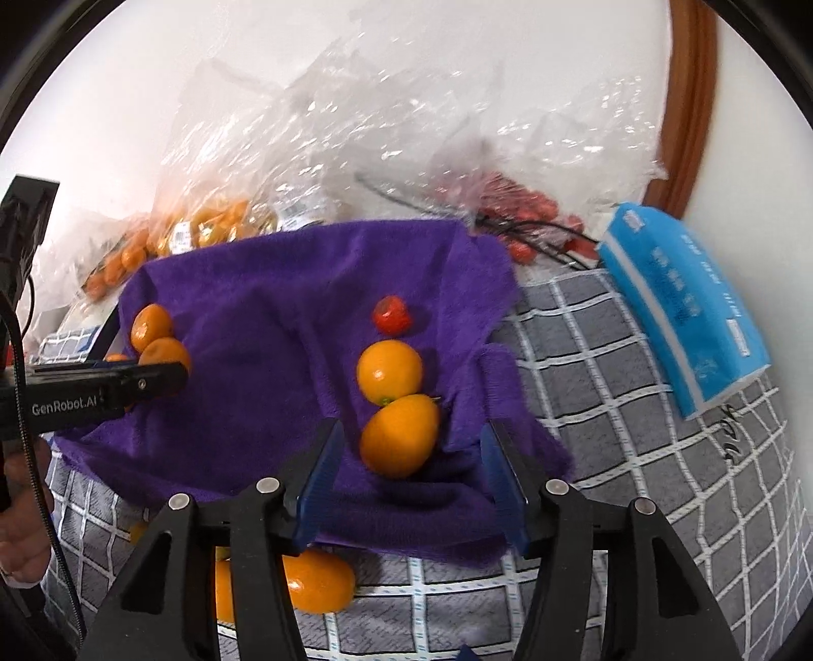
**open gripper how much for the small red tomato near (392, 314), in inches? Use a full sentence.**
A grasp on the small red tomato near (392, 314) requires a jaw opening of about 0.9 inches.

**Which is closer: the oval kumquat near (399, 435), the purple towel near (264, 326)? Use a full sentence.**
Of the oval kumquat near (399, 435) and the purple towel near (264, 326), nearest the camera position is the oval kumquat.

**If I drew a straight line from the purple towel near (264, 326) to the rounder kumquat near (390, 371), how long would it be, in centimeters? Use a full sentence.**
Taking depth into account, the purple towel near (264, 326) and the rounder kumquat near (390, 371) are 11.1 centimeters apart.

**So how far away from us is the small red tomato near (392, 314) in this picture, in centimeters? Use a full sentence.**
The camera is separated from the small red tomato near (392, 314) by 18.3 centimeters.

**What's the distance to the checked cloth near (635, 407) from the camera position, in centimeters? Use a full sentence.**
The checked cloth near (635, 407) is at a depth of 14.6 centimeters.

